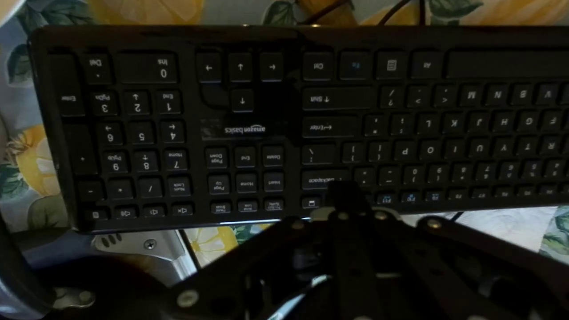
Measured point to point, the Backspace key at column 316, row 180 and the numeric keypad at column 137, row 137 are 12.3 cm apart.
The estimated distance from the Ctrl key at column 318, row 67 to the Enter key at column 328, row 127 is 4.0 cm.
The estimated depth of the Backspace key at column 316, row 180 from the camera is 23.5 cm.
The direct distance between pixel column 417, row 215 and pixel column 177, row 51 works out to 22.2 cm.
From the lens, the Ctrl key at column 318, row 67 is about 20.7 cm away.
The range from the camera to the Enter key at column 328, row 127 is 22.2 cm.
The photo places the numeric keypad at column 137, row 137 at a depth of 21.0 cm.
